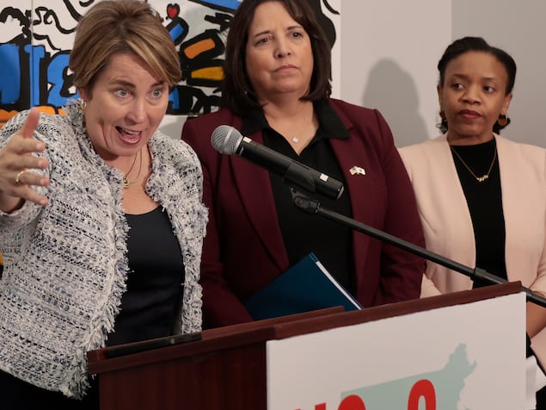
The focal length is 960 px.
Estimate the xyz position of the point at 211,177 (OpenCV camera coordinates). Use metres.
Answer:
(-0.16, -0.07, 2.39)

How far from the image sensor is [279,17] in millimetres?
2472

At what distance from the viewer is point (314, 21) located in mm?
2501

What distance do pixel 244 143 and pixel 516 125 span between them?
195 cm

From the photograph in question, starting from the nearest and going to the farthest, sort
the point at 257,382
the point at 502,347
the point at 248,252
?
the point at 257,382 → the point at 502,347 → the point at 248,252

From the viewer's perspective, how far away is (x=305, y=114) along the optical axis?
253 centimetres

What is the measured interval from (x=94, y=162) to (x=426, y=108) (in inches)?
68.5

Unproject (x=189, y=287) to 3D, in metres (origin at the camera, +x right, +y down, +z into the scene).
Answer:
(-0.17, 0.17, 1.99)

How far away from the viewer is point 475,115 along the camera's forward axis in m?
2.84

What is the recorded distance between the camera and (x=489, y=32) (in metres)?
3.41

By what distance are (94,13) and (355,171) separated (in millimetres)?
822

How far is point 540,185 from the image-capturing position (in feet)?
9.53

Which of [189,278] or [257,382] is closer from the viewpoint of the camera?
[257,382]

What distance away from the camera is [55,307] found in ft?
6.00

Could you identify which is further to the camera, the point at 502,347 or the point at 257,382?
the point at 502,347

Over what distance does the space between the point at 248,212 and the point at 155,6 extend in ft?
2.33

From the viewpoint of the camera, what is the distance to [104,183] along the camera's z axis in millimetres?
1897

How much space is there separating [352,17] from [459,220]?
79 cm

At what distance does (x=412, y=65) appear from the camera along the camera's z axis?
3.34m

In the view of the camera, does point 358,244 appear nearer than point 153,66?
No

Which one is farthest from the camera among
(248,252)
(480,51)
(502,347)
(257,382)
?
(480,51)

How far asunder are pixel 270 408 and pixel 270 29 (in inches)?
52.5

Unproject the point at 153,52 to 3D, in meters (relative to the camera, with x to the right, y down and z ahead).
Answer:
(-0.24, -0.31, 1.92)
